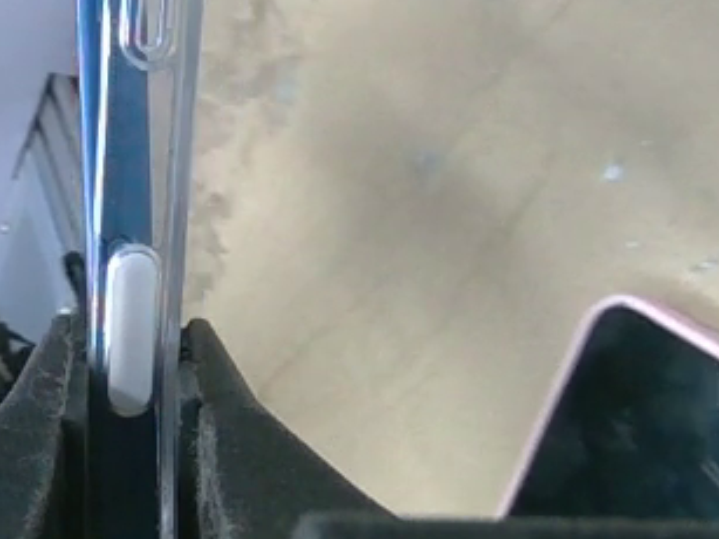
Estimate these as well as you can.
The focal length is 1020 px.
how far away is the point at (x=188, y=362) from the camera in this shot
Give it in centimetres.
The point at (x=188, y=362) has a depth from the camera of 12.0cm.
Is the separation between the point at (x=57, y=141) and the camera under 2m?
Yes.
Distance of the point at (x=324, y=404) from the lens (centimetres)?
Measured from the camera, the point at (x=324, y=404) is 41.4cm away.
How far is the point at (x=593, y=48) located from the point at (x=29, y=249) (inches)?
The 3D distance between the point at (x=593, y=48) and the point at (x=29, y=249) comes to 19.9in.
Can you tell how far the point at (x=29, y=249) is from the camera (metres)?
The point at (x=29, y=249) appears at a camera distance of 0.717m.
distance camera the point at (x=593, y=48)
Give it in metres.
The range from the camera to the point at (x=593, y=48) is 0.321m.
